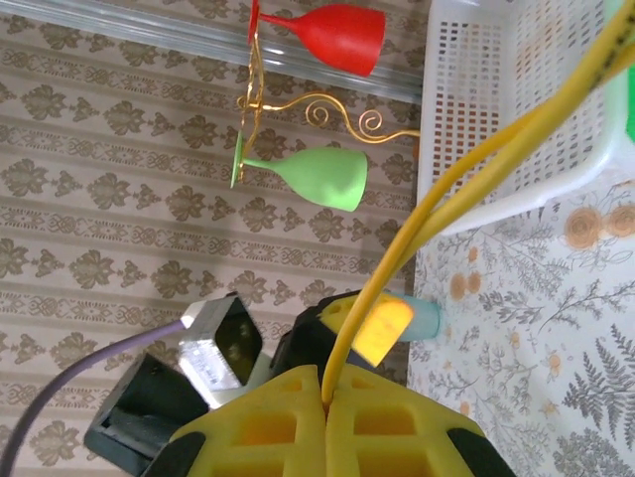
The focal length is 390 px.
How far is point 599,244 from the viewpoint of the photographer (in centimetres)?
34.0

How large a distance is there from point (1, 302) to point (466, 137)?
2.493 feet

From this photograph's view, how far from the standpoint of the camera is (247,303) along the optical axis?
0.712 metres

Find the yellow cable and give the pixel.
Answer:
[466,169]

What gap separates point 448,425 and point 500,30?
0.578 metres

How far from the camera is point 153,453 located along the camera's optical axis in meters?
0.254

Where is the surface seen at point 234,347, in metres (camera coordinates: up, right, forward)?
(-0.063, -0.049, 0.223)

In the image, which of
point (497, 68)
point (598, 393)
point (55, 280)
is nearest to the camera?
point (598, 393)

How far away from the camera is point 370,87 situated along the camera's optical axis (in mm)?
813

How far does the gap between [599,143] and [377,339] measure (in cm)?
18.5

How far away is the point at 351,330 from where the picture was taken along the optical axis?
0.245ft

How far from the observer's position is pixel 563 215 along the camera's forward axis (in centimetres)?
38.5

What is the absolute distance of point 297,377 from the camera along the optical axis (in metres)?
0.084

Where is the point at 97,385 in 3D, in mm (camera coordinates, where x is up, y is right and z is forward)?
(-245, -373, 642)

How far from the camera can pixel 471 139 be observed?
48.5 centimetres

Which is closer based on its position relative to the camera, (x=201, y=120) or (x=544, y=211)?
(x=544, y=211)

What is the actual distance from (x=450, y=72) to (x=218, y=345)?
18.04 inches

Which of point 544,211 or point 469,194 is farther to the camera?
point 544,211
